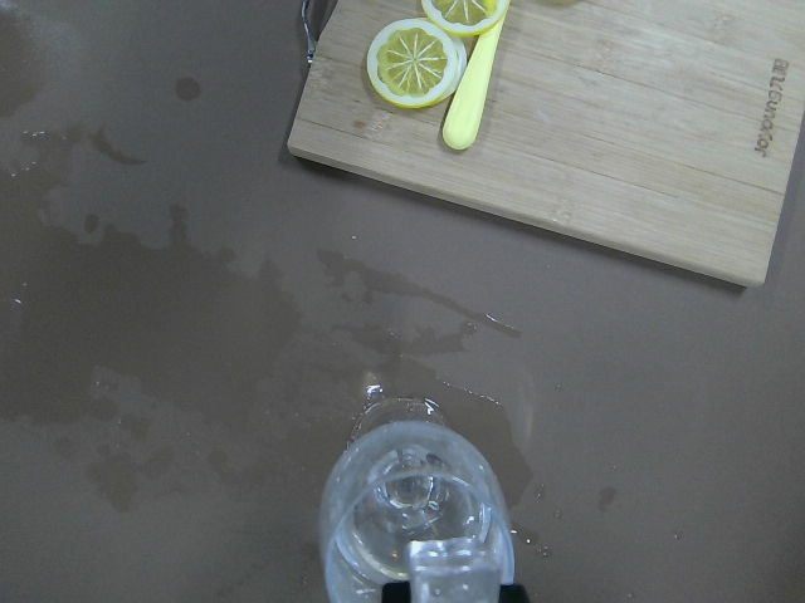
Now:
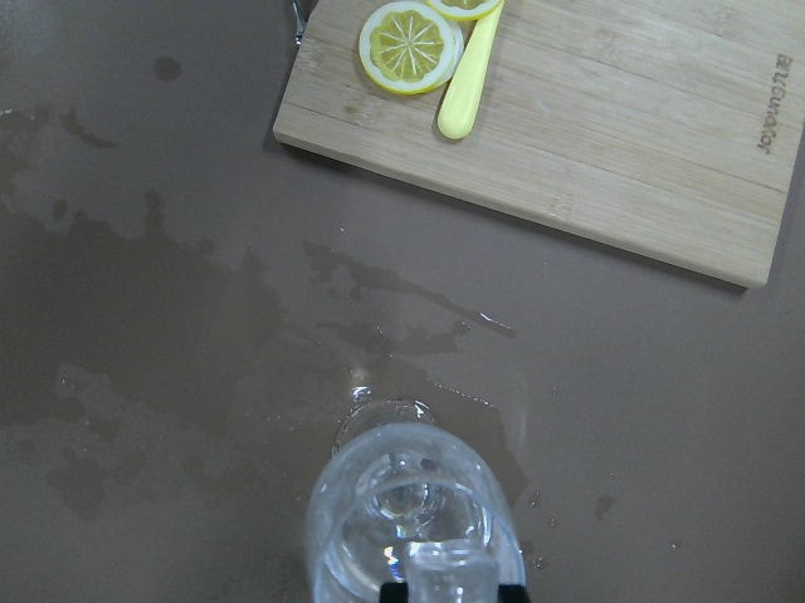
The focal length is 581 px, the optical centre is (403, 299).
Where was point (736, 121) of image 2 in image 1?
[733, 125]
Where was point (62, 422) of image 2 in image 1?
[97, 421]
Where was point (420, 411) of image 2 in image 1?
[430, 408]
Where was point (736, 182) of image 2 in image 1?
[733, 185]
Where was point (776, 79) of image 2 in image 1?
[773, 83]
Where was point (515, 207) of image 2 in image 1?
[517, 213]
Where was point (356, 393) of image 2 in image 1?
[369, 392]
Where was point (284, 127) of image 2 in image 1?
[297, 142]
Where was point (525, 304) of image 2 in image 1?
[529, 305]
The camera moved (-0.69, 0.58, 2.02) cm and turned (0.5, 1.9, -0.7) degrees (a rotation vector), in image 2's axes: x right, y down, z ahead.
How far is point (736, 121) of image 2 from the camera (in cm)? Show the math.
In image 1: (733, 125)
Lens distortion: small
Corrected for the turn = (733, 125) rotated by (-0.5, -1.9, 0.7) degrees = (709, 137)
Parallax in x = 709 - 736 = -27 px
Pixels from centre = 709 - 403 = 306 px
Depth = (focal length * move right - pixels from centre * move ahead) / parallax = (581 * (-0.69) - 306 * 2.02) / (-27) = (-400.89 - 618.12) / (-27) = -1019.01 / (-27) = 37.7 cm
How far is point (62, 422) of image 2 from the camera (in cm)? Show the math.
In image 1: (97, 421)
Lens distortion: small
Corrected for the turn = (97, 421) rotated by (-0.5, -1.9, 0.7) degrees = (70, 425)
Parallax in x = 70 - 62 = 8 px, too small to triangulate
Depth by eye: about 35.0 cm
